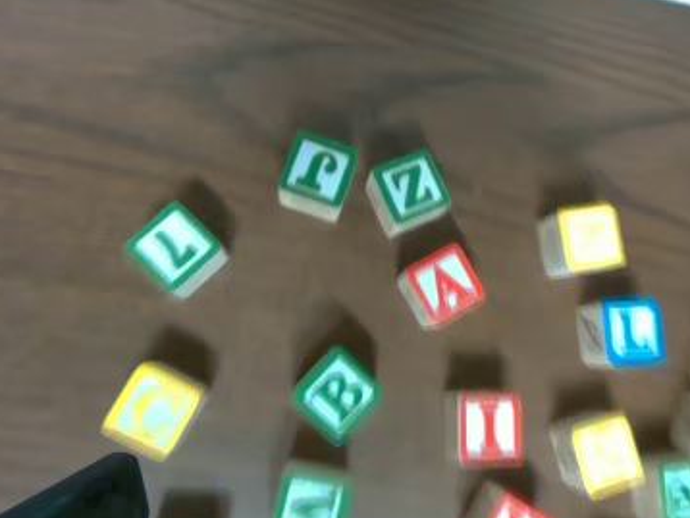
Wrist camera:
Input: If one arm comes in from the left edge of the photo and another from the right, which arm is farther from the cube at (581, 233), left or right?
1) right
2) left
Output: 2
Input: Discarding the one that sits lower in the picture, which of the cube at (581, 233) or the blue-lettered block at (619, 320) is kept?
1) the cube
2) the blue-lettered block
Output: 1
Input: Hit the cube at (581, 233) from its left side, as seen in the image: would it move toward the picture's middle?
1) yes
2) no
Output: 2
